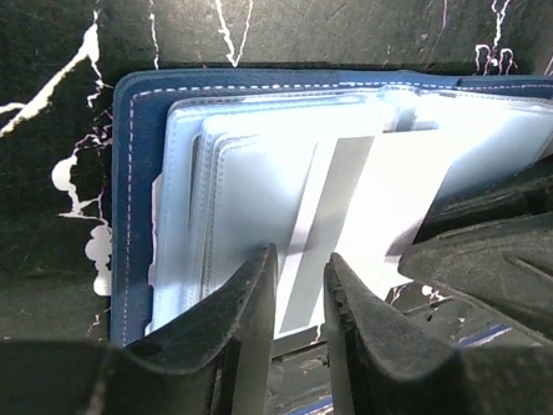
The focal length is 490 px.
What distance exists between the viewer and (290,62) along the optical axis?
4.86 inches

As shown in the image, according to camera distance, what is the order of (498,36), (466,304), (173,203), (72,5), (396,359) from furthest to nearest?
(466,304), (498,36), (173,203), (72,5), (396,359)

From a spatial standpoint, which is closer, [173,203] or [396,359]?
[396,359]

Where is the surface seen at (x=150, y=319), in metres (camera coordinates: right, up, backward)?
(-0.039, -0.035, -0.155)

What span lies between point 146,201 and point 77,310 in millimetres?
47

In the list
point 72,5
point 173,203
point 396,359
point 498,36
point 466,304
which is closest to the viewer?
point 396,359

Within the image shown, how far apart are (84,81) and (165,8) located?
0.075 feet

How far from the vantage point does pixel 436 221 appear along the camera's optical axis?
0.175m

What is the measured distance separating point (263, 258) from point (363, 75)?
0.058 meters

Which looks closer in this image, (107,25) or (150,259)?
(107,25)

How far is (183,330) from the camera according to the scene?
85 millimetres

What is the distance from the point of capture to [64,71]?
0.330 feet

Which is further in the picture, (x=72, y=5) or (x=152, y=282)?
(x=152, y=282)

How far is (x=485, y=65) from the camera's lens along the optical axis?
15.8 centimetres

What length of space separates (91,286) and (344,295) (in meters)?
0.079

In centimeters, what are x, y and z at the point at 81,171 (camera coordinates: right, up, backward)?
(-4.6, 0.9, -11.7)

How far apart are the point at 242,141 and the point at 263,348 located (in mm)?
49

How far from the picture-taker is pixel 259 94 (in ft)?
0.396

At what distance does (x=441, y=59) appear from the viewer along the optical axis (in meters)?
0.146

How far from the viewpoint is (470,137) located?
0.524ft

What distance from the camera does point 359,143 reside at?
136 millimetres

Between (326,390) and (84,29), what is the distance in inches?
9.82

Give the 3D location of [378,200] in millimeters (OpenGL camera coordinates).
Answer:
(33, 2, -156)
